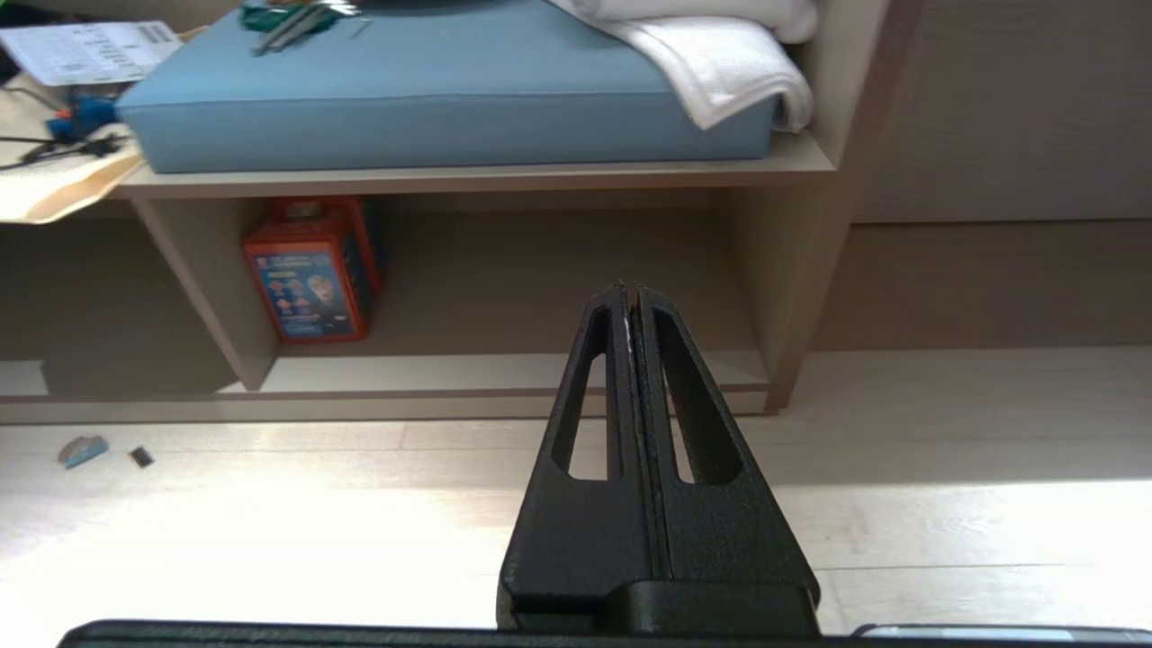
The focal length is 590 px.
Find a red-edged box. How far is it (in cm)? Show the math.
Position in the image: (301, 250)
Opposite edges: (293, 219), (328, 341)
Span in pixels = sqrt((328 - 293)^2 + (341 - 219)^2) = 127 px
Real span: about 20.0 cm
Depth = focal length * real span / span in pixels = 590 * 20.0 / 127 = 92.9 cm
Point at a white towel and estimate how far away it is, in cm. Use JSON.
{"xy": [722, 59], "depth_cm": 61.6}
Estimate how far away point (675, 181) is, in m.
0.662
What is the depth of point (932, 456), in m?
0.869
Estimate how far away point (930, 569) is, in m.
0.750
